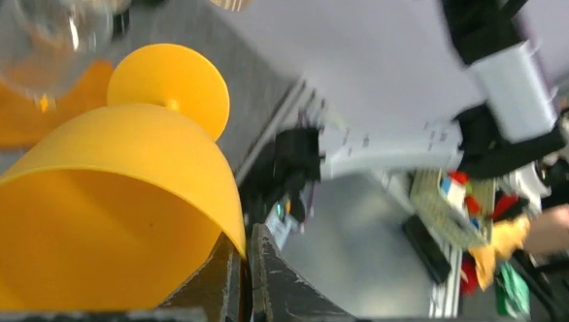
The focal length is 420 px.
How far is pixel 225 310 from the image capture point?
0.07 metres

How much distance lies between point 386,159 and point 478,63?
203 mm

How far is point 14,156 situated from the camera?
0.48 meters

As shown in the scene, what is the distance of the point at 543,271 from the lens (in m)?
3.22

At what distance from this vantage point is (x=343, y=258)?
30.70 inches

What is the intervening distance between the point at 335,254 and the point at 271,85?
1.159ft

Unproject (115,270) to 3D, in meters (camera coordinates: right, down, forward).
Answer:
(-0.067, 0.043, 0.160)

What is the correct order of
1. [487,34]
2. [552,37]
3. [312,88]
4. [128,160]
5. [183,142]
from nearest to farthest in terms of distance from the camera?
[128,160], [183,142], [487,34], [552,37], [312,88]

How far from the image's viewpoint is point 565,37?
2.331 ft

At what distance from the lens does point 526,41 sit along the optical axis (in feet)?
1.33

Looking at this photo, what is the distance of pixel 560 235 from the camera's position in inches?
115.13

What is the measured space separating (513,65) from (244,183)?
1.364 ft

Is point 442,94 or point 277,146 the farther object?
point 442,94

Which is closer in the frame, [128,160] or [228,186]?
[128,160]

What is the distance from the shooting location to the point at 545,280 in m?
3.27

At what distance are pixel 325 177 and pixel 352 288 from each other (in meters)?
0.26

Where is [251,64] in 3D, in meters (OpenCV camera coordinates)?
(-0.066, -0.191, 0.837)

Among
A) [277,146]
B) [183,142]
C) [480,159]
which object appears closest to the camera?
[183,142]

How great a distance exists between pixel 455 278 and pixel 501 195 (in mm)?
241

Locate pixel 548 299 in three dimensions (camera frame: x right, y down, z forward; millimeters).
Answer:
(2000, 1056, 3270)

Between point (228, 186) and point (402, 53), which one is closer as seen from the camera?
point (228, 186)

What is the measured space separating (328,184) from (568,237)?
2.81 metres

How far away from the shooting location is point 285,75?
2.938ft
